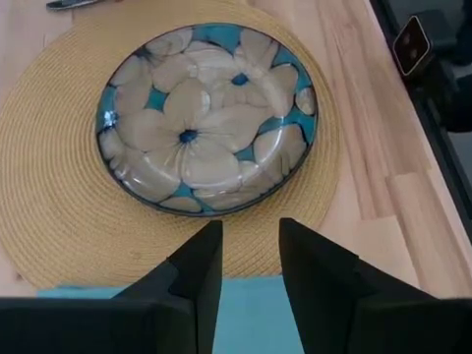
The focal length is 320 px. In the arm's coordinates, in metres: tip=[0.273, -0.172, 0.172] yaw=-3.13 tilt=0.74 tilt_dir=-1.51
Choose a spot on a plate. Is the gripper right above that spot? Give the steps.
Plate: pixel (205, 113)
Going straight down, the gripper lands at: (245, 280)
Offset right in the picture: about -0.036 m
Offset up in the picture: about 0.163 m
Picture right, in the arm's axes = (cos(yaw), sin(yaw)) = (cos(-3.13), sin(-3.13)) = (-1.000, -0.012)
Picture up, in the arm's axes = (-sin(yaw), cos(yaw)) = (0.012, -1.000)
Move = offset right * picture right + offset up * picture up = -0.036 * (-1.000, -0.012) + 0.163 * (0.012, -1.000) = (0.038, -0.163) m
Target = tip + move = (0.273, -0.172) + (0.038, -0.163) = (0.311, -0.335) m
Length of the move = sqrt(0.038^2 + (-0.163)^2) = 0.167 m
Lined up (within 0.02 m)? 0.167 >= 0.02, so no
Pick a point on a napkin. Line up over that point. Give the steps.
Napkin: pixel (244, 310)
Going straight down, the gripper lands at: (245, 280)
Offset right in the picture: about -0.001 m
Offset up in the picture: about -0.022 m
Picture right, in the arm's axes = (cos(yaw), sin(yaw)) = (cos(-3.13), sin(-3.13)) = (-1.000, -0.012)
Picture up, in the arm's axes = (-sin(yaw), cos(yaw)) = (0.012, -1.000)
Move = offset right * picture right + offset up * picture up = -0.001 * (-1.000, -0.012) + (-0.022) * (0.012, -1.000) = (0.001, 0.022) m
Target = tip + move = (0.273, -0.172) + (0.001, 0.022) = (0.274, -0.150) m
Length of the move = sqrt(0.001^2 + 0.022^2) = 0.022 m
Lined up already (within 0.02 m)? 0.022 >= 0.02, so no
